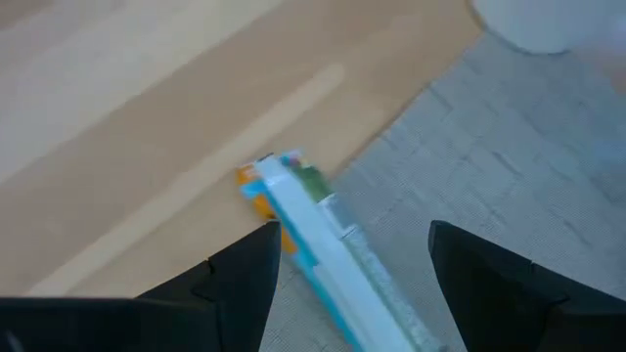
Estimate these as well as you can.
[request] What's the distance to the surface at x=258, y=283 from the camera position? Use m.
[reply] 0.083 meters
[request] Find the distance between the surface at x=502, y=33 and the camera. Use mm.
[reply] 203 millimeters
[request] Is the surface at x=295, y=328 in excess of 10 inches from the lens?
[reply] nope
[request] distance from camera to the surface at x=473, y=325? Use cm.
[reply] 7.8 centimeters
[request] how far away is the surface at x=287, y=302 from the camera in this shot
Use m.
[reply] 0.150 meters
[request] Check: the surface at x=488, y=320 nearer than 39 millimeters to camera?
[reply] nope
